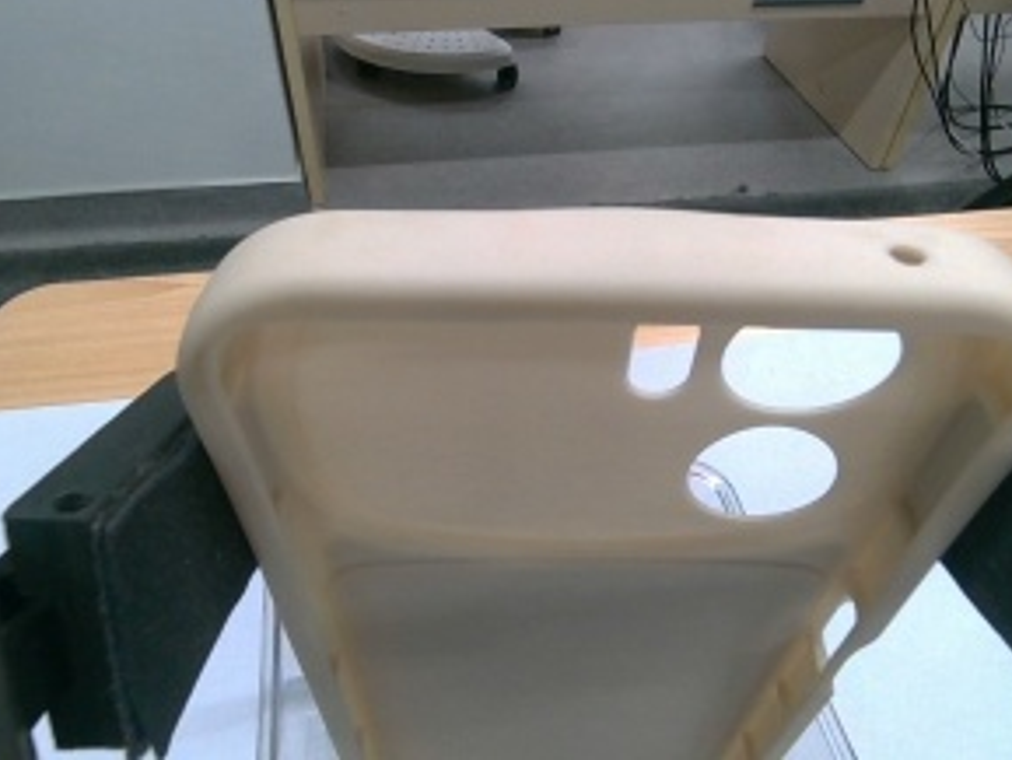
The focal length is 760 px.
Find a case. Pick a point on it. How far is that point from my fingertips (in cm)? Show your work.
Where the fingertips would meet: pixel (577, 389), depth ≈ 11.4 cm
Case: pixel (481, 380), depth ≈ 7.4 cm
Ahead = object depth - fingertip depth = 7.4 - 11.4 = -4.0 cm
Right of the fingertips ≈ -1.3 cm
Down from the fingertips ≈ -0.3 cm
Total distance = sqrt(ahead^2 + right^2 + down^2) = sqrt((-4.0)^2 + (-1.3)^2 + (-0.3)^2) = 4.2 cm
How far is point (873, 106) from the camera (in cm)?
161.8
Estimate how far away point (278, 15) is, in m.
1.195
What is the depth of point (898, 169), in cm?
162.9
